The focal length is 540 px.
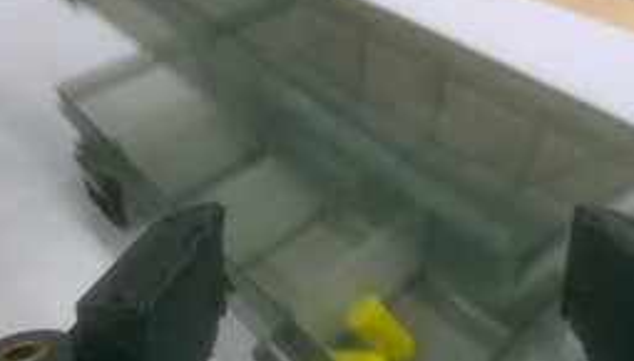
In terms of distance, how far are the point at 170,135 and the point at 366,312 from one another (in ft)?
0.381

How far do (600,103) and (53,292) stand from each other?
0.267 metres

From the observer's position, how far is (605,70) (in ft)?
0.965

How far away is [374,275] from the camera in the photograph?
0.177 metres

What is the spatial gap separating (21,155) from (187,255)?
22.2 cm

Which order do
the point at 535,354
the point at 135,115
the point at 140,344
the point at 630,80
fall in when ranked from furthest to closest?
the point at 630,80
the point at 135,115
the point at 535,354
the point at 140,344

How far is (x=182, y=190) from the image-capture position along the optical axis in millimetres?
231

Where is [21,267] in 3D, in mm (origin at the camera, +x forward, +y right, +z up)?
(215, -115, -34)

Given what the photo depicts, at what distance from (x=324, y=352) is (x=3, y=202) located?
0.580 ft

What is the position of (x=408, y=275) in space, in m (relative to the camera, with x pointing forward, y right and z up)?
(0.194, 0.034, -0.034)

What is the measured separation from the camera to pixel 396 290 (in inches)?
7.59

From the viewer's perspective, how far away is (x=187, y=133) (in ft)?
0.752

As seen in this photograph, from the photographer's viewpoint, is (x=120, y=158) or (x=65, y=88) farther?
(x=65, y=88)

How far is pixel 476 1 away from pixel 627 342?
0.321 metres

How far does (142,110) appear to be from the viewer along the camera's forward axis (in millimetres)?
254

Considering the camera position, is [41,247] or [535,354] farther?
[41,247]

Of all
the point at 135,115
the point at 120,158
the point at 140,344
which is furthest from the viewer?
the point at 135,115

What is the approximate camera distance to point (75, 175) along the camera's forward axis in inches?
9.93

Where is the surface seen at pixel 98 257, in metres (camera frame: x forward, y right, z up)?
(0.216, -0.086, -0.030)

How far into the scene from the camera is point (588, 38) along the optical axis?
1.046 ft

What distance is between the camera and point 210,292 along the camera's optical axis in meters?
0.086

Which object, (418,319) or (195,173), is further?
(195,173)
